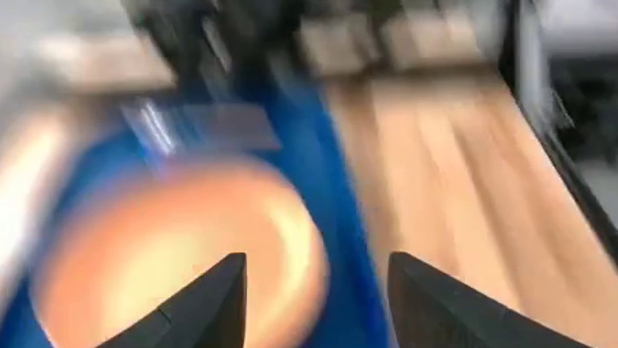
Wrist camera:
How much farther the spot at pixel (x=371, y=85) is than the spot at pixel (x=180, y=227) from the camera: 8.5 in.
The distance from the camera to the spot at pixel (x=569, y=243) is 17.2 in.
Judging by eye, the spot at pixel (x=296, y=314) is 15.0 in from the camera.
Looking through the camera, the spot at pixel (x=90, y=225) is about 17.4 in away.
The estimated depth of the spot at pixel (x=101, y=300) from the camera is 16.0 in.
